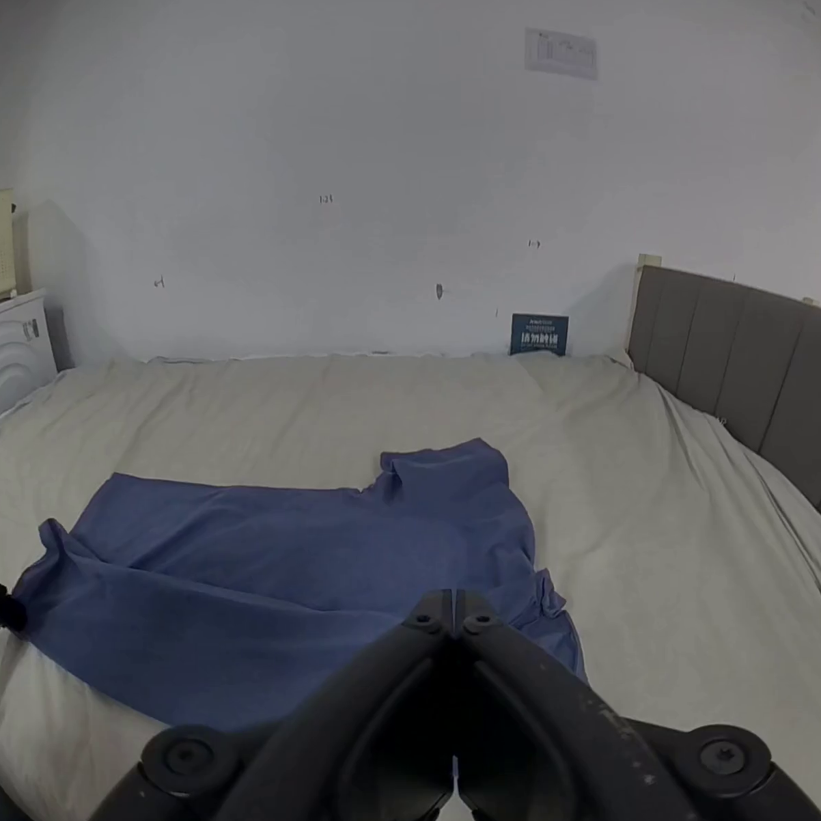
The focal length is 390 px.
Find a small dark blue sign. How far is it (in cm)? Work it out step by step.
Position in the image: (531, 332)
Edges: (511, 333), (567, 336)
Size in the image = sqrt((567 - 511)**2 + (336 - 333)**2) = 56 px
Real size ~ 17.4 cm
Depth = focal length * real size / size in the image = 390 * 17.4 / 56 = 121.2 cm
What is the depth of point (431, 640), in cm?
8.0
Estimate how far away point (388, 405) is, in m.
0.735
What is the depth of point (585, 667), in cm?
28.3
